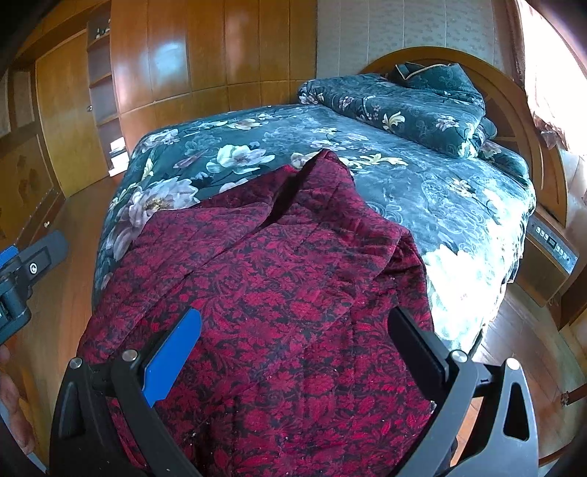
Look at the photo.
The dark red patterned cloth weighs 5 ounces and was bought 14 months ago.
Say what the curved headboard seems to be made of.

It seems to be made of wood.

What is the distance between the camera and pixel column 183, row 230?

~278 mm

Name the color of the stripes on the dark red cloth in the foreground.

The dark red cloth has no stripes; it has a floral or leafy pattern.

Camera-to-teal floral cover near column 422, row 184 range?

~483 mm

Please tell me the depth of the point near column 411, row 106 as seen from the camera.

~758 mm

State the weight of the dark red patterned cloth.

5 ounces

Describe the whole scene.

A bedroom is seen from above a bed with a teal floral cover and matching bedding piled by a curved headboard. A dark red patterned cloth is spread over the near part of the bed, with black gripper parts in front of it. Tall brown cabinets stand behind the bed, and light comes in at the right.

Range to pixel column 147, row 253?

~245 mm

